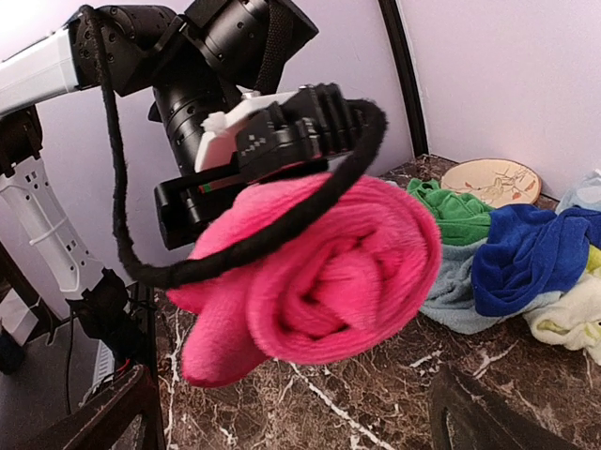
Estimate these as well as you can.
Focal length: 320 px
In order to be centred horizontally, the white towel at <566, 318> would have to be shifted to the left.
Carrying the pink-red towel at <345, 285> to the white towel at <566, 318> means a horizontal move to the right in the frame.
